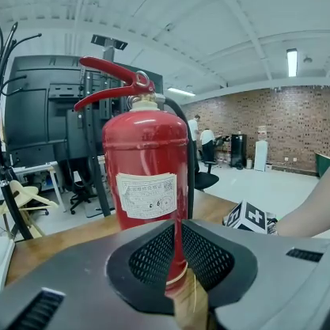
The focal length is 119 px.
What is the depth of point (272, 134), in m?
2.911
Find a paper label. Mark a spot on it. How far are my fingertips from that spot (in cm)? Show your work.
Where the fingertips would meet: pixel (185, 210), depth ≈ 11.0 cm
Paper label: pixel (146, 196), depth ≈ 13.3 cm
Ahead = object depth − fingertip depth = 13.3 − 11.0 = 2.3 cm
Right of the fingertips ≈ -4.5 cm
Down from the fingertips ≈ -0.6 cm
Total distance = √(ahead² + right² + down²) = √(2.3² + (-4.5)² + (-0.6)²) = 5.1 cm
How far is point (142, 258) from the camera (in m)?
0.060
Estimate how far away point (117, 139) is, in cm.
12.3
